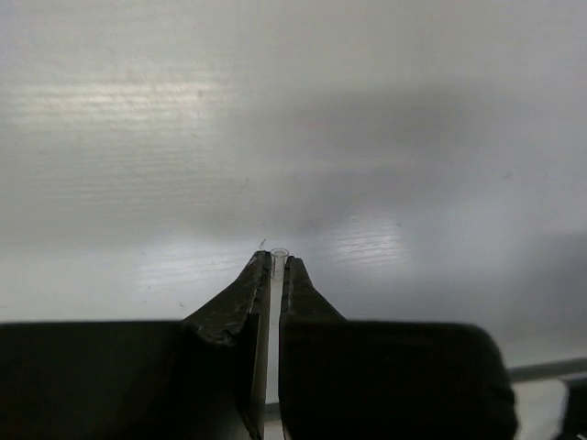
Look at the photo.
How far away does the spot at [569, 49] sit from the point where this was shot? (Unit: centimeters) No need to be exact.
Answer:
Approximately 19 centimeters.
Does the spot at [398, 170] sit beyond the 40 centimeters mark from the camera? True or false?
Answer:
False.
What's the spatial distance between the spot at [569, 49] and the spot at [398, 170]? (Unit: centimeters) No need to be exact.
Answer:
Approximately 11 centimeters.
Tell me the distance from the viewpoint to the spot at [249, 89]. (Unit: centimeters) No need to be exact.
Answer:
Approximately 18 centimeters.
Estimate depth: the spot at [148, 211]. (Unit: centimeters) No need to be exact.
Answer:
Approximately 19 centimeters.
